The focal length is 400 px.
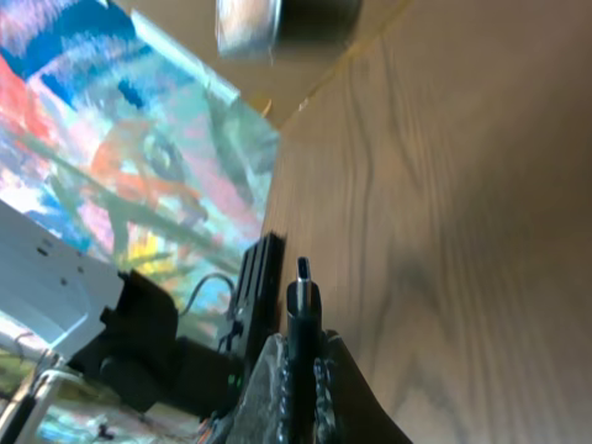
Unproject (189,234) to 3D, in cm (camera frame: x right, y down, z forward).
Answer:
(-30.0, 3.6, 112.6)

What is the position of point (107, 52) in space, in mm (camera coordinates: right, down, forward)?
(-366, -330, 769)

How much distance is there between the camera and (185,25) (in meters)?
0.707

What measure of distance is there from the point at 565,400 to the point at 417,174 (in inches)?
8.91

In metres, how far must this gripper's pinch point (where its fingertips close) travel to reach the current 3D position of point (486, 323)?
0.190

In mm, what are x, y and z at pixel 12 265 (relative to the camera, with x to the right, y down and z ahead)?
(-195, 30, 272)

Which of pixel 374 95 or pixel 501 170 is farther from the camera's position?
pixel 374 95

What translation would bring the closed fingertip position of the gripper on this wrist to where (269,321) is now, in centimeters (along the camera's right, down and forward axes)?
(-2.8, 7.3, 33.9)

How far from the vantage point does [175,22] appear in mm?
705

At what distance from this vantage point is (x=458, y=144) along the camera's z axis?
1.152ft

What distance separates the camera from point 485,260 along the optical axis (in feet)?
0.876

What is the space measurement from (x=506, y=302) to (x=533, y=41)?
244 mm

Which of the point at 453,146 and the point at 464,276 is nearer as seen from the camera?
the point at 464,276

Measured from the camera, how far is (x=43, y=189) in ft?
3.445

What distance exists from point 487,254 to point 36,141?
1.026 meters

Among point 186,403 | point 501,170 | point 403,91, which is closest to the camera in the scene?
point 501,170

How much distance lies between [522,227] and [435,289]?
7.0 cm

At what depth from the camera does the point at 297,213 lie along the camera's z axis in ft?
1.766

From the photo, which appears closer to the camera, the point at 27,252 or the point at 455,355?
the point at 455,355

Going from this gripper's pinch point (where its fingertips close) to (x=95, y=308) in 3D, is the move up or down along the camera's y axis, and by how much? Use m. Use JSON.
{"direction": "down", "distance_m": 0.033}

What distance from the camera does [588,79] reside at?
277 mm

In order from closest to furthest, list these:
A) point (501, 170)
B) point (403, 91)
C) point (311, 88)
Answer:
point (501, 170) < point (403, 91) < point (311, 88)

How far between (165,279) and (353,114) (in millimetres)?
944

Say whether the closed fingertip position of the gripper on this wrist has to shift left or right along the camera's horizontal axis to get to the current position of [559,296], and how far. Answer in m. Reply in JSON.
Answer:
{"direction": "right", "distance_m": 0.144}

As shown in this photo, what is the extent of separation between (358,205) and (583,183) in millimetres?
218

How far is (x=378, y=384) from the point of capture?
0.284m

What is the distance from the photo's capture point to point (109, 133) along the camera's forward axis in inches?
35.66
